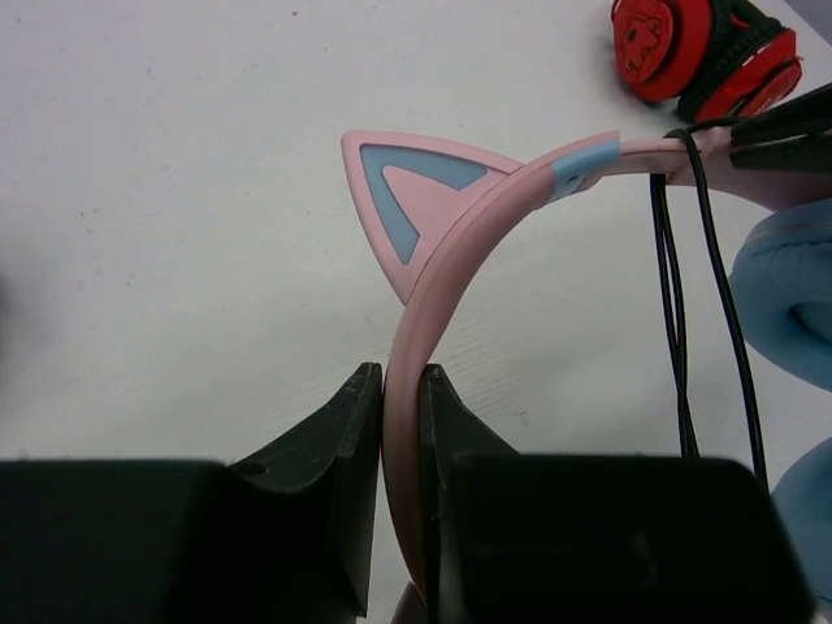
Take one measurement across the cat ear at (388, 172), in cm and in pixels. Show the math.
True size ≈ 4.1 cm
Endpoints: (345, 137), (452, 225)
Size in the image = √((452 - 345)² + (225 - 137)²) = 139 px
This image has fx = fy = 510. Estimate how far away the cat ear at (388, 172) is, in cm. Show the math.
Distance = focal length · true size / size in the image = 510 · 4.1 / 139 = 15.0 cm
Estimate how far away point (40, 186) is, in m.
0.32
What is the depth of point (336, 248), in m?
0.33
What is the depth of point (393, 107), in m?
0.39
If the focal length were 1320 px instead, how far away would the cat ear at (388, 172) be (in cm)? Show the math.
Distance = focal length · true size / size in the image = 1320 · 4.1 / 139 = 38.9 cm
